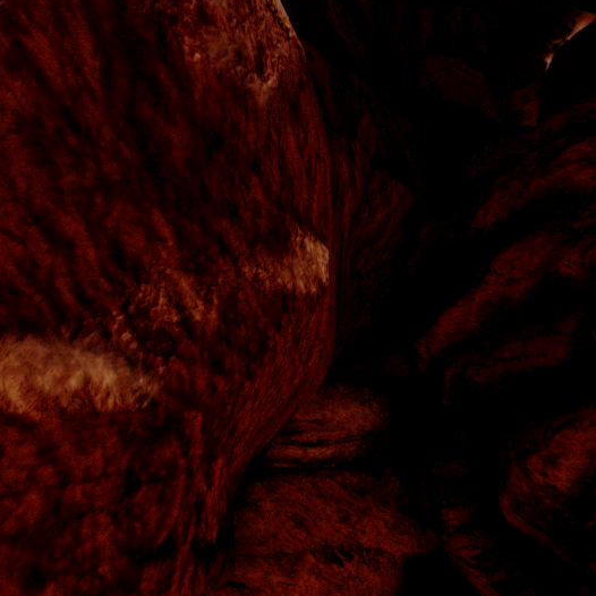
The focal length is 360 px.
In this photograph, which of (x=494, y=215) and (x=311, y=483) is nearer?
(x=494, y=215)

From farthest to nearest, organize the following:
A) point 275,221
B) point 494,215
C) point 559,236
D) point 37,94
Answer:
point 494,215 > point 559,236 > point 275,221 > point 37,94

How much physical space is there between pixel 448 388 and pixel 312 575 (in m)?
4.54

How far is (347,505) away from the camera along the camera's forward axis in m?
7.34

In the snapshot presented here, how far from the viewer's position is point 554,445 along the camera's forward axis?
424 centimetres

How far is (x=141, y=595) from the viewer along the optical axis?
2050 mm

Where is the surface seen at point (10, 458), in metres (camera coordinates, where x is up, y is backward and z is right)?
(-0.61, -1.29, -1.09)

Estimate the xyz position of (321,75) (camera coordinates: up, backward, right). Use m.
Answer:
(2.54, -4.38, 0.25)

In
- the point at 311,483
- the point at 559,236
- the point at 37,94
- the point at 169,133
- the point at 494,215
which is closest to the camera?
the point at 37,94

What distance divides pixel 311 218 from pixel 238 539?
6.71 metres

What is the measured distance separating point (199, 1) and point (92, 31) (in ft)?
2.64

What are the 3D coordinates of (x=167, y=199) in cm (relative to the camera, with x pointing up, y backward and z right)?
(54, -203, -74)

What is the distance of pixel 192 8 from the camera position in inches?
84.7

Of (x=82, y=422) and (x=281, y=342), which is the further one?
(x=281, y=342)

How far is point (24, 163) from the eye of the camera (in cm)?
144

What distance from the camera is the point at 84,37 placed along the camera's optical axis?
1.66 m

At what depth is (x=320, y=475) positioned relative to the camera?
7558 millimetres

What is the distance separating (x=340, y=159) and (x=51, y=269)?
12.2ft

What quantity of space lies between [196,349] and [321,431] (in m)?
6.33

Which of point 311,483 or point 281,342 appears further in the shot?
point 311,483

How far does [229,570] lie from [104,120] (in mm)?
6742

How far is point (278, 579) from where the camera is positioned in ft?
21.9

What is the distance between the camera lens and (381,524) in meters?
7.31
